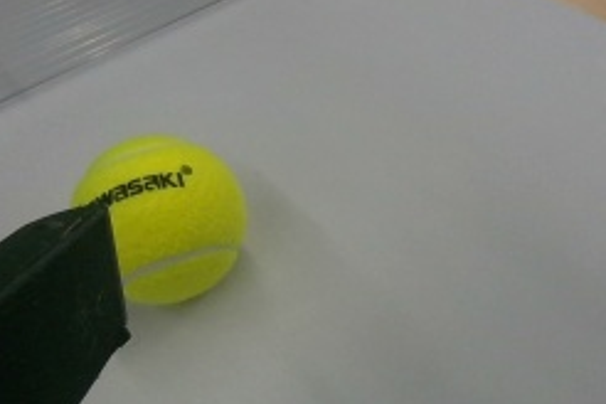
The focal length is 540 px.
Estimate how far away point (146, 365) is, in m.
0.212
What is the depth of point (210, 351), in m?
0.215
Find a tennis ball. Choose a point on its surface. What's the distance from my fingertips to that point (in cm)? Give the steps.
Where the fingertips would meet: pixel (386, 262), depth ≈ 11.2 cm
Tennis ball: pixel (166, 185), depth ≈ 18.7 cm
Forward = object depth - fingertip depth = 18.7 - 11.2 = 7.5 cm
Right of the fingertips ≈ -7.1 cm
Down from the fingertips ≈ -2.2 cm
Straight-line distance = sqrt(forward^2 + right^2 + down^2) = sqrt(7.5^2 + (-7.1)^2 + (-2.2)^2) = 10.6 cm
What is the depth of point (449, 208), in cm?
25.8
